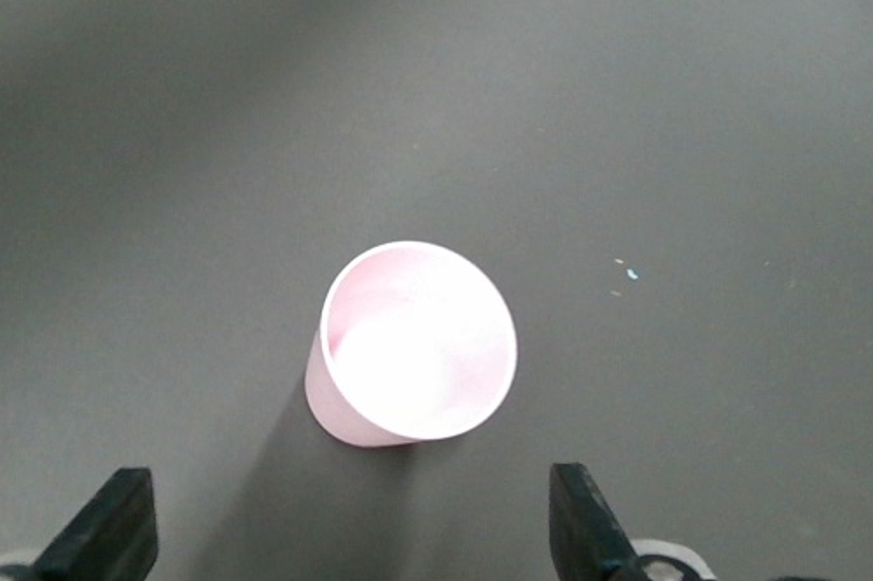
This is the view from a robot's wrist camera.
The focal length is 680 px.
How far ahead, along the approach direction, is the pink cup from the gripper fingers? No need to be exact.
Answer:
Roughly 6 inches ahead of the tips.
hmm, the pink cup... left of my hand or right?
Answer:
Right, no doubt.
